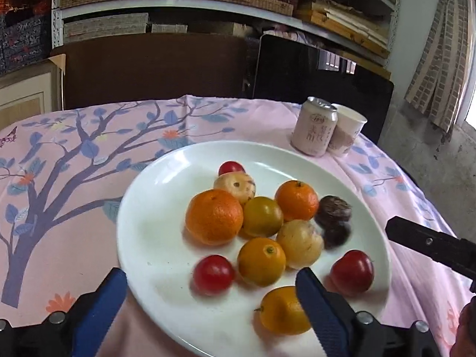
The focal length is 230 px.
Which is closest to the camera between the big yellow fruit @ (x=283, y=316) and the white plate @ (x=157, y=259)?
The big yellow fruit.
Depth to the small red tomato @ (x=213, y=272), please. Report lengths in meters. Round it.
0.15 m.
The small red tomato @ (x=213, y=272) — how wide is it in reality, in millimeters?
29 mm.
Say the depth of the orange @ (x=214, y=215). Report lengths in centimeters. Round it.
17 cm.
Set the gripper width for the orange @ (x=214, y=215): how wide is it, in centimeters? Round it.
4 cm.
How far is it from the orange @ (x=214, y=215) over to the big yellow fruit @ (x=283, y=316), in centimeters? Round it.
9 cm.
